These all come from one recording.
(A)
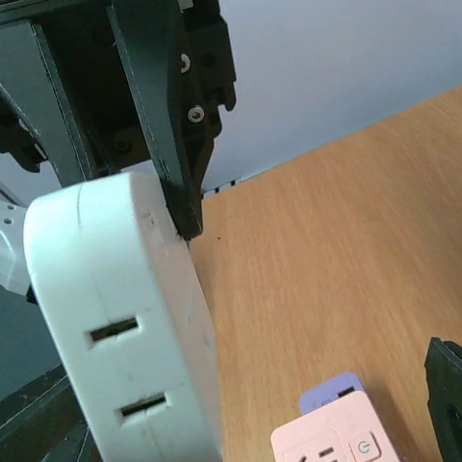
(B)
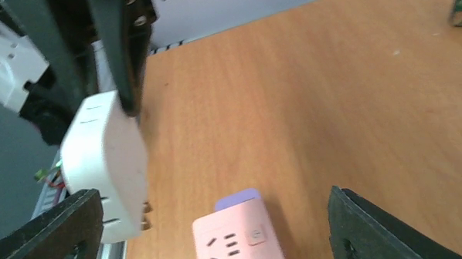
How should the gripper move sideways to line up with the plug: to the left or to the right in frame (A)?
right

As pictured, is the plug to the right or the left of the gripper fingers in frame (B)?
left

